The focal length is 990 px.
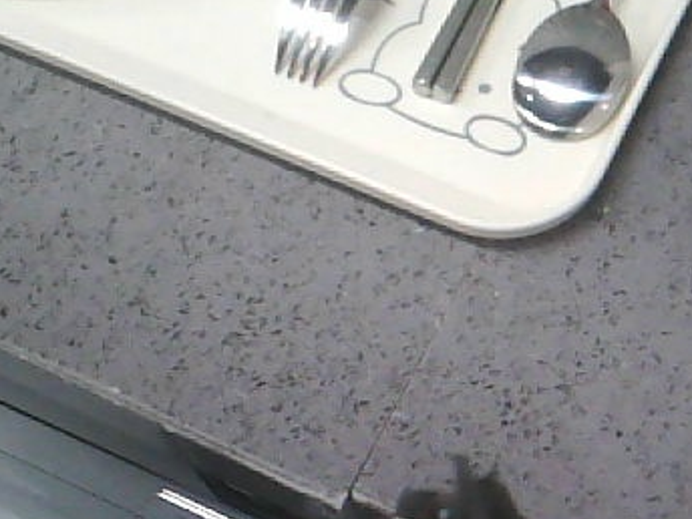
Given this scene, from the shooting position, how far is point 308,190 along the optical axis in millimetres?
322

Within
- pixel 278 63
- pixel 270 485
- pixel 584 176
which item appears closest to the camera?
pixel 270 485

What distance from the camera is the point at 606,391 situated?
0.276 metres

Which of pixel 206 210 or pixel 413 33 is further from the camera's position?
pixel 413 33

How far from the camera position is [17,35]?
357 millimetres

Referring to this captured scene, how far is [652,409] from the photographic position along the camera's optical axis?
272 millimetres

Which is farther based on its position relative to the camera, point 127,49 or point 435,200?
point 127,49

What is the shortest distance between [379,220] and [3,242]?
0.386 feet

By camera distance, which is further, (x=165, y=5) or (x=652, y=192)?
(x=165, y=5)

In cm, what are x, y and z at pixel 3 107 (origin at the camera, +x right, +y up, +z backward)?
(-11.5, 5.1, -35.1)

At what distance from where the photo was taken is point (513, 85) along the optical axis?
32.6 cm

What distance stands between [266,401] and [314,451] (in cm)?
2.1

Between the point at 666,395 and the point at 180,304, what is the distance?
14.7 centimetres

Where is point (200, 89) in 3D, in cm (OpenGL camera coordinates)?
(-4.9, 5.7, -34.5)

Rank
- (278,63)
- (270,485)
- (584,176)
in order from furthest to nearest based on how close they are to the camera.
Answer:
(278,63) > (584,176) > (270,485)

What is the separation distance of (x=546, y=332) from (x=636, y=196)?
57 millimetres

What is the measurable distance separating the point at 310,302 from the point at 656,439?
0.109 metres

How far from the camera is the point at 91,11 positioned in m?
0.367

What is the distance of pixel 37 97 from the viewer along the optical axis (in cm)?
35.2

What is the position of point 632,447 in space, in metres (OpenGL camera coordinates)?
(0.079, -0.052, -0.267)

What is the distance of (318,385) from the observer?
0.945ft

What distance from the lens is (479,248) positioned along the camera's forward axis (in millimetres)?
305

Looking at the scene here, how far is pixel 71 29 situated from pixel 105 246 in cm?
9.1
